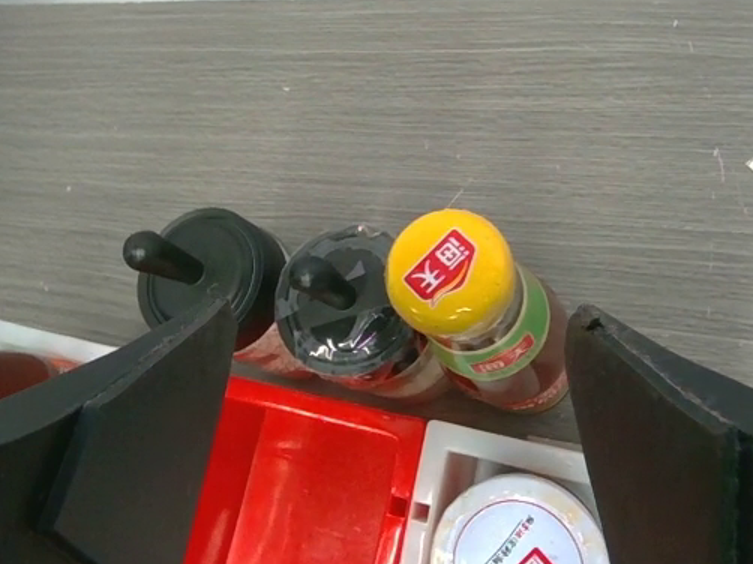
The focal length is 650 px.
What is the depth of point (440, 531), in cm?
22.9
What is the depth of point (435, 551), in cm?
22.7
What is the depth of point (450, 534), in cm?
22.7
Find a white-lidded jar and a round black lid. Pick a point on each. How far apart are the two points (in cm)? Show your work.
White-lidded jar: at (518, 540), depth ≈ 22.1 cm
Round black lid: at (345, 333), depth ≈ 24.9 cm
Offset across the image ≈ 9.1 cm
Depth offset = 24.9 - 22.1 = 2.8 cm
Distance = √(offset across the image² + depth offset²) = √(9.1² + 2.8²) = 9.5 cm
